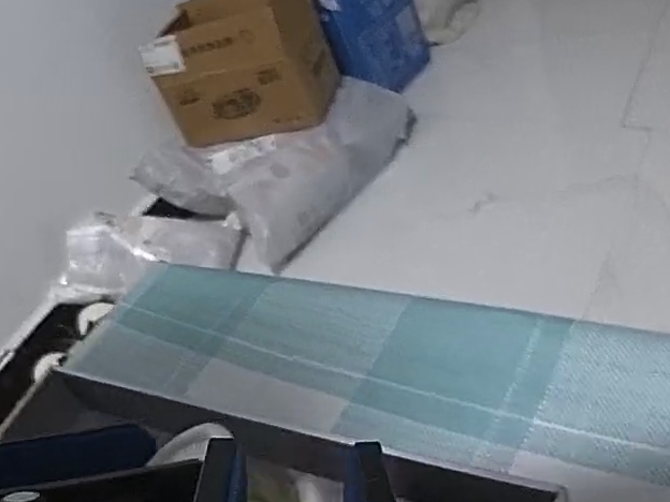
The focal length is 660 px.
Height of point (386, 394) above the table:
0.0 inches.
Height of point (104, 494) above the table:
3.8 inches.
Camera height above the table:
7.4 inches.
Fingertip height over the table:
3.3 inches.
